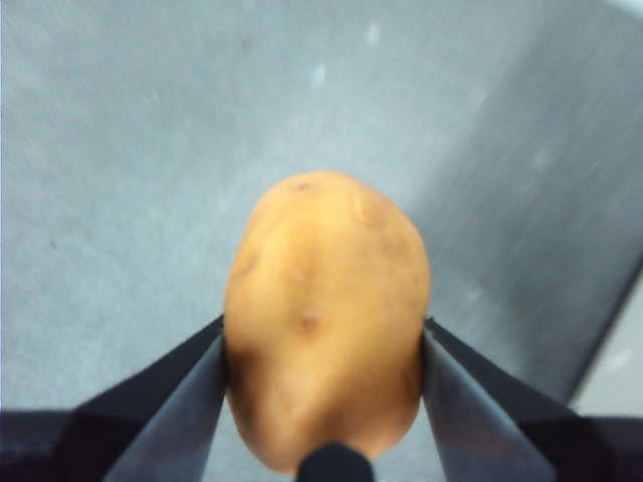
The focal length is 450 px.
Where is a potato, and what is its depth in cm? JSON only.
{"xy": [329, 281], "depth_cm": 10.1}
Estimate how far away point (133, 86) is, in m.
0.40
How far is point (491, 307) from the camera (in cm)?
35.3
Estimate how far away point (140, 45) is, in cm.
41.7
